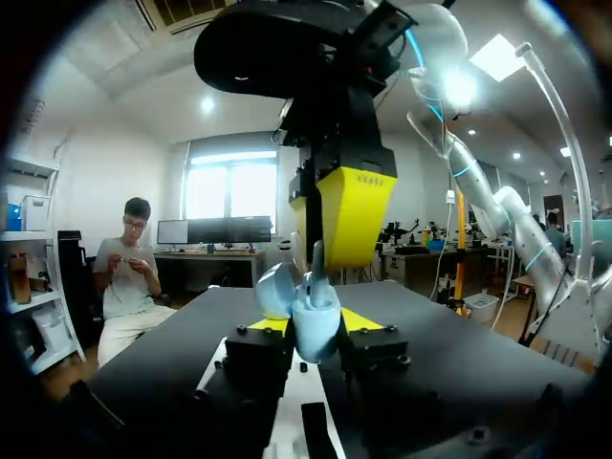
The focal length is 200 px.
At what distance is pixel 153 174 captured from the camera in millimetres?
2168

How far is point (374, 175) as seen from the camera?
64 mm

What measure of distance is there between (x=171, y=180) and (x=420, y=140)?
413.3 cm

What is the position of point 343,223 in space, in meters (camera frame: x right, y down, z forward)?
(0.010, -0.004, 0.069)

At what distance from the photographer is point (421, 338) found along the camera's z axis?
285mm

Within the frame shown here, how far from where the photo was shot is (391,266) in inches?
66.80

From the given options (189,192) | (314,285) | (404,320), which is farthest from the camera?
(189,192)

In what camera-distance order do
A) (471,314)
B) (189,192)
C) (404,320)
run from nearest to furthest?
(404,320)
(471,314)
(189,192)

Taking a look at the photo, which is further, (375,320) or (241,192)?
(241,192)

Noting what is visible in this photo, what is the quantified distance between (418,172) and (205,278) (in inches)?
139.59

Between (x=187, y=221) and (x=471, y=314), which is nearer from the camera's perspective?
(x=471, y=314)

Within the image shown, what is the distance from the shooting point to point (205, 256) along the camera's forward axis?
1.855 m

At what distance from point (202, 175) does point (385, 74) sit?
332.0 cm

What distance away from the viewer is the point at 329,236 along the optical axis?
7.3cm

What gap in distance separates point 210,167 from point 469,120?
13.619ft

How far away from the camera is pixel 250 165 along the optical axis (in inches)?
110.19

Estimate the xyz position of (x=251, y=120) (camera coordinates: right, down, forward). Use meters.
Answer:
(-0.864, -1.564, 2.351)

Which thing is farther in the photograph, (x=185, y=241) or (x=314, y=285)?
(x=185, y=241)

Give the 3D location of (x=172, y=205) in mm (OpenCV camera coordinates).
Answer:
(-2208, -447, 2536)

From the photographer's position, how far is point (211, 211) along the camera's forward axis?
2.738m

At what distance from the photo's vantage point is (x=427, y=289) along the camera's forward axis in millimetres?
1452

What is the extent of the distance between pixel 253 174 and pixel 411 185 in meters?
2.403

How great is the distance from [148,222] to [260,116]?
2153 mm
